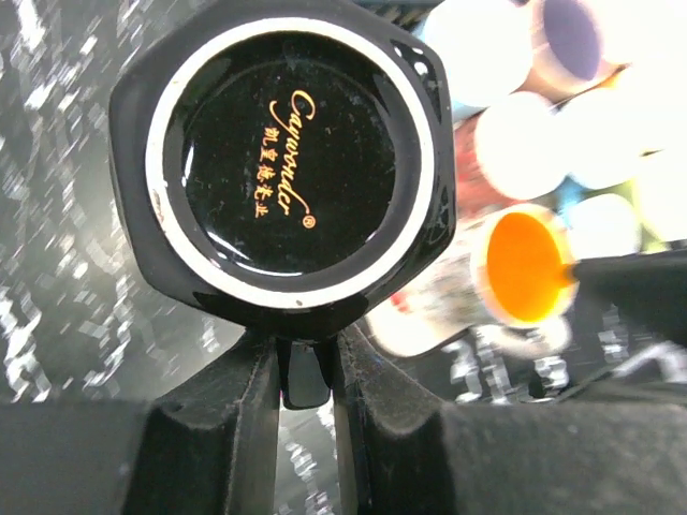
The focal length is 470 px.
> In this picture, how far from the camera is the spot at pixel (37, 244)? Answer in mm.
319 mm
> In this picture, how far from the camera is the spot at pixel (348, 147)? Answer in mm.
89 mm
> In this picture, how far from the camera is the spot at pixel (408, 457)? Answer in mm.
42 mm
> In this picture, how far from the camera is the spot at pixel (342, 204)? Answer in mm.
90 mm
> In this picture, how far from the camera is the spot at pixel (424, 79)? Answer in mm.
88 mm
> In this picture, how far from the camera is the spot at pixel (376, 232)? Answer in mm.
91 mm
